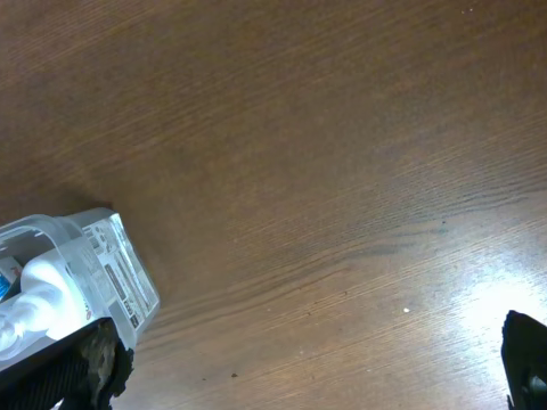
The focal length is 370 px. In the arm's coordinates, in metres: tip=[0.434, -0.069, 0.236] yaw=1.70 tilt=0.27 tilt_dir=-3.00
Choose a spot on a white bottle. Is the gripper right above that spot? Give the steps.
White bottle: pixel (47, 312)
Going straight down, the gripper lands at: (298, 198)
Offset right in the image ≈ -0.167 m
Offset up in the image ≈ -0.062 m
Image right, in the arm's axes = (cos(yaw), sin(yaw)) = (cos(1.70), sin(1.70)) = (-0.129, 0.992)
Image up, in the arm's axes = (-sin(yaw), cos(yaw)) = (-0.992, -0.129)
Move = offset right * image right + offset up * image up = -0.167 * (-0.129, 0.992) + (-0.062) * (-0.992, -0.129) = (0.083, -0.158) m
New position = tip + move = (0.434, -0.069) + (0.083, -0.158) = (0.517, -0.227) m
Length of the move = sqrt(0.083^2 + (-0.158)^2) = 0.178 m
Lined up (within 0.02 m)? 0.178 >= 0.02, so no
